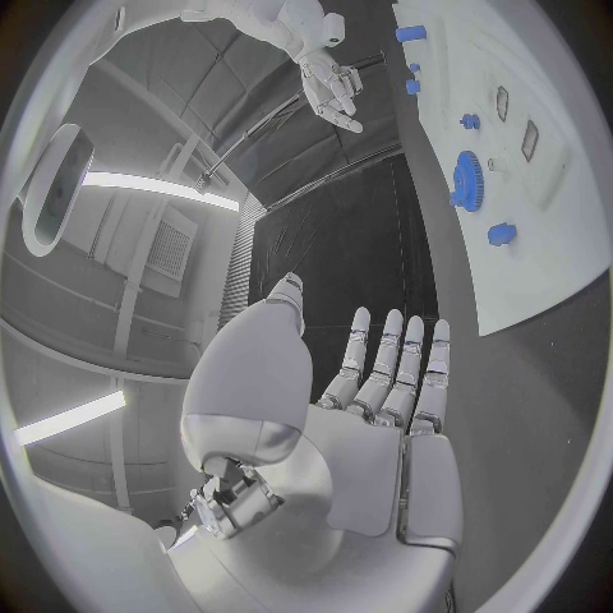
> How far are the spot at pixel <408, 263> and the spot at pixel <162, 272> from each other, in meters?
About 2.501 m
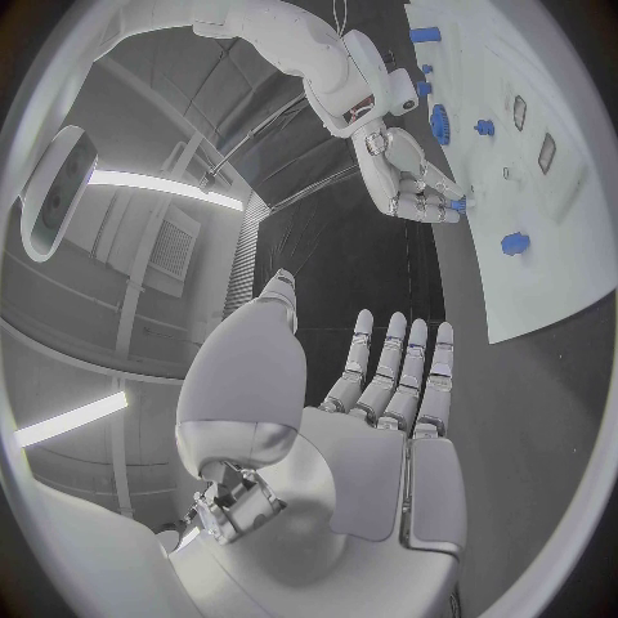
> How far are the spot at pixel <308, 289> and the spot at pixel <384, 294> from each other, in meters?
About 0.462 m
